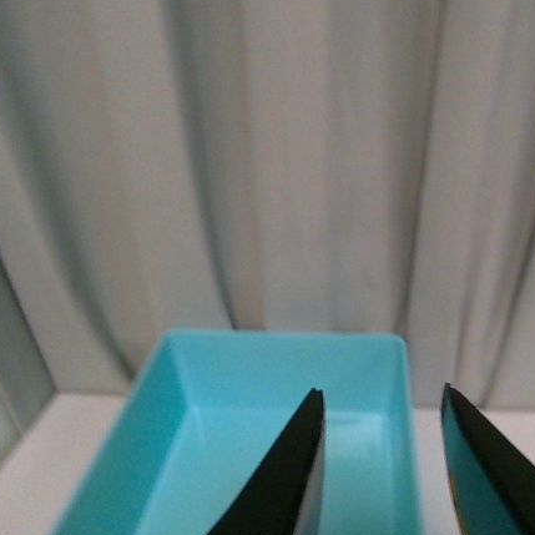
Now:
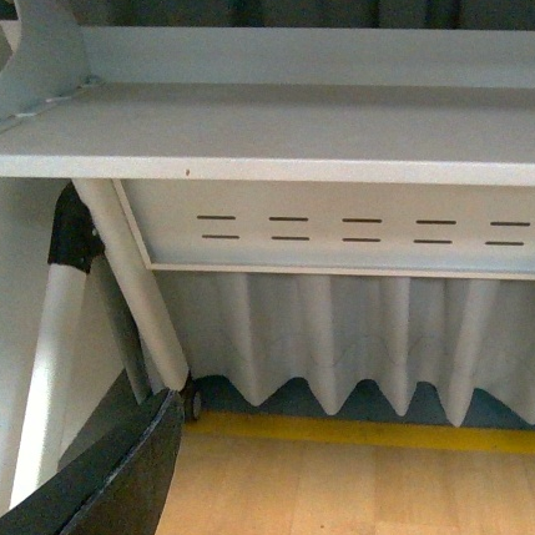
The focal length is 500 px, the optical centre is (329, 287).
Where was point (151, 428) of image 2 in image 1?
on the gripper
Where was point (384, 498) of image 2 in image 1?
out of view
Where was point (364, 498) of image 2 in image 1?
out of view
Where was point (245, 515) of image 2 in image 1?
out of view
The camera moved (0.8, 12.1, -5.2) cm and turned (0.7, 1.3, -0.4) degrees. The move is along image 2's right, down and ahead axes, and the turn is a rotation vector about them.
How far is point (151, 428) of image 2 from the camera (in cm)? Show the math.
Same point in image 1: it moves with the camera, so can't triangulate
Estimated depth ≈ 8.5 cm
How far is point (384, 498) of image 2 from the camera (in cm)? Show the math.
Same point in image 1: out of view, so can't triangulate
Estimated depth ≈ 70.8 cm
